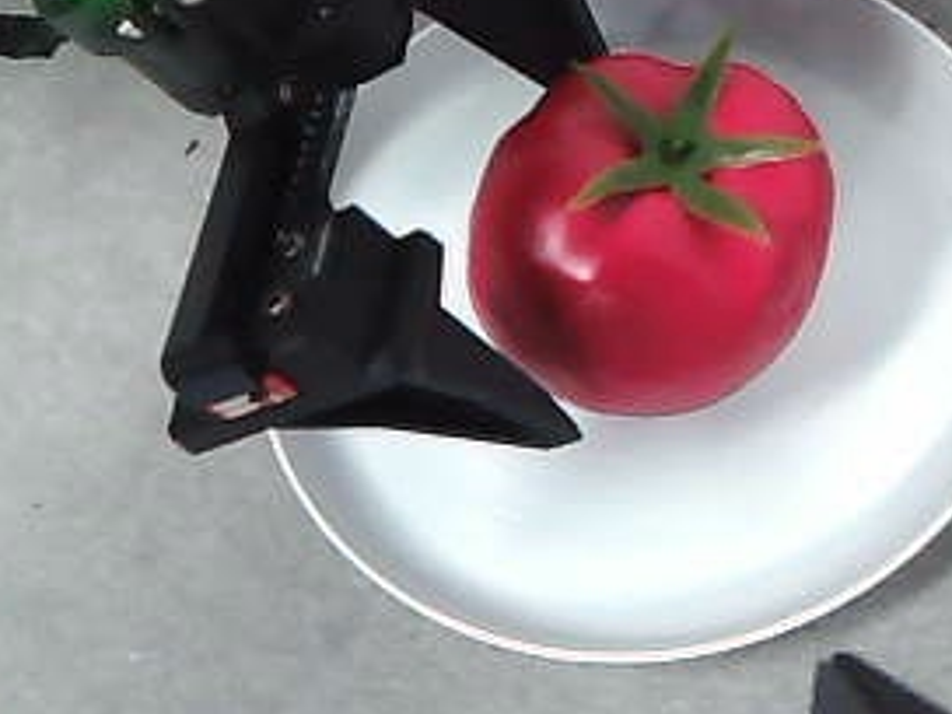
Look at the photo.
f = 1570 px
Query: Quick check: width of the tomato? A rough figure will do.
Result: 0.07 m
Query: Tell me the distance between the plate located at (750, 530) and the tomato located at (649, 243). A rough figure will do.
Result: 0.09 m
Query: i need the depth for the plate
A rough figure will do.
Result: 0.35 m
